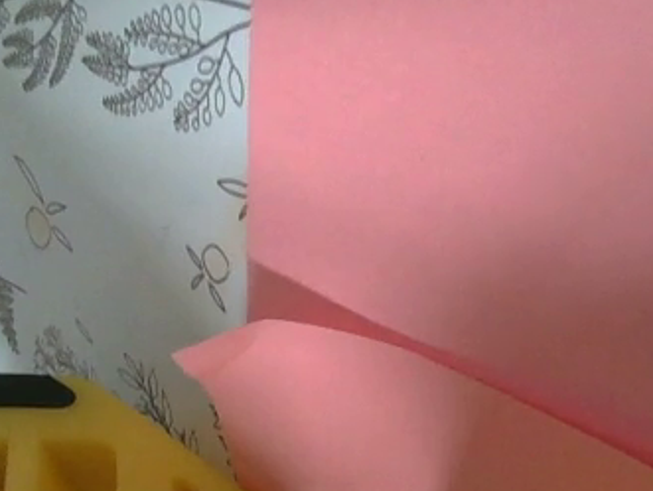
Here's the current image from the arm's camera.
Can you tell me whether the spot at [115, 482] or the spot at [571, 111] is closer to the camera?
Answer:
the spot at [571, 111]
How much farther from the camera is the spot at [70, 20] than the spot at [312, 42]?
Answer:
0.04 m
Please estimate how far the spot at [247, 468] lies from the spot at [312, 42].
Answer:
0.06 m
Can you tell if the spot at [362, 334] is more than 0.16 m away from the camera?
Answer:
no
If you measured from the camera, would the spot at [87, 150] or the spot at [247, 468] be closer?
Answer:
the spot at [247, 468]
